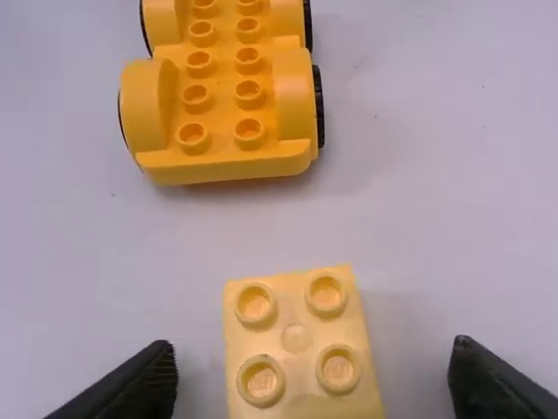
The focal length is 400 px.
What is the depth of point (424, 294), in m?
0.115
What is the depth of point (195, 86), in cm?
12.4
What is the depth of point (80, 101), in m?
0.158
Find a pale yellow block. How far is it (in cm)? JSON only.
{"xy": [299, 402], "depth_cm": 8.2}
